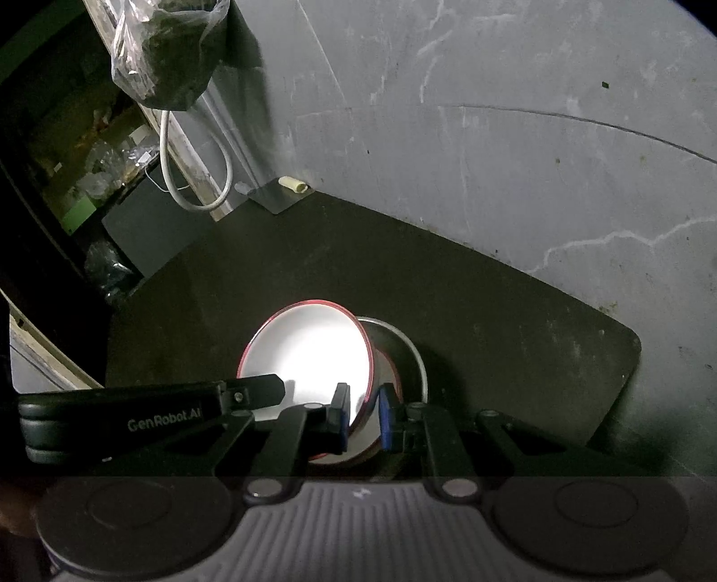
**Question:** What is the distance between the camera and the bowl at (309, 353) (centimeters)? Tell me briefly.
**Answer:** Along the camera's viewing axis, the bowl at (309, 353) is 18.8 cm out.

**Question:** What's the z-distance of pixel (197, 157) from the camera (centimeters)? Tell me briefly.
**Answer:** Pixel (197, 157) appears at a camera distance of 78.3 cm.

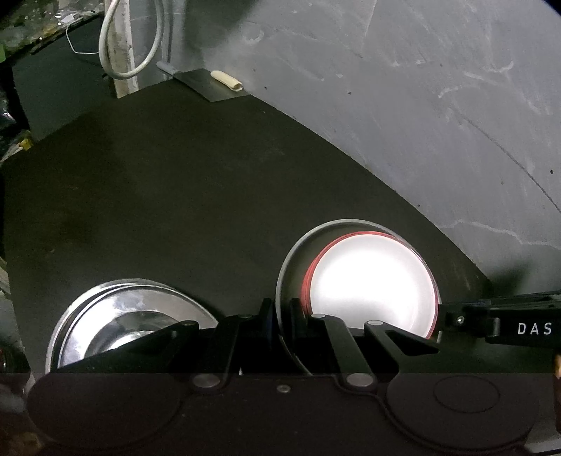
**Question:** What is the distance between the camera and the dark table at (175, 193) (centimeters)? Tell me briefly.
**Answer:** Along the camera's viewing axis, the dark table at (175, 193) is 28.3 cm out.

**Question:** What's the z-distance of the small cream roll at (226, 81) from the camera (centimeters)? Tell me briefly.
**Answer:** The small cream roll at (226, 81) appears at a camera distance of 43.2 cm.

